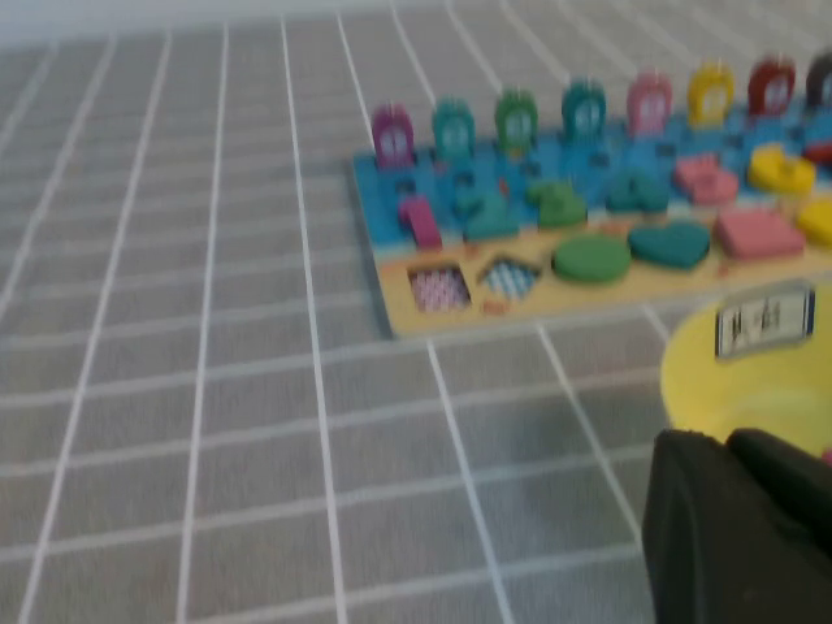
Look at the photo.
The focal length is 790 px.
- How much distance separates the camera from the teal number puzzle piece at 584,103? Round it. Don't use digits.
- Forty-four centimetres
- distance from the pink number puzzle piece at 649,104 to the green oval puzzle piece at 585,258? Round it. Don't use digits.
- Fifteen centimetres
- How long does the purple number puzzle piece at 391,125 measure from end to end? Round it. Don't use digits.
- Three centimetres
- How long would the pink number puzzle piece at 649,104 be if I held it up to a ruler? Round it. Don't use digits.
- Three centimetres
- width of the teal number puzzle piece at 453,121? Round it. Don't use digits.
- Two centimetres
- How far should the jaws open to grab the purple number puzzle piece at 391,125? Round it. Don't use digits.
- Two centimetres
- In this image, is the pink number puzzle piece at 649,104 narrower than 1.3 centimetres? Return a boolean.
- False
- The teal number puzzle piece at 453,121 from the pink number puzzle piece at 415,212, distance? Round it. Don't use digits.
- Seven centimetres
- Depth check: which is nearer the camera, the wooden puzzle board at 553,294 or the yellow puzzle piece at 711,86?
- The wooden puzzle board
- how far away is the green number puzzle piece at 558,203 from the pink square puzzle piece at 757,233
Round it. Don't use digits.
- Nine centimetres
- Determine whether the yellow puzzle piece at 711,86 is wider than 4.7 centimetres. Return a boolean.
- False
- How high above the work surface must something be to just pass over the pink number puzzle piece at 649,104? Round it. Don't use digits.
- Four centimetres
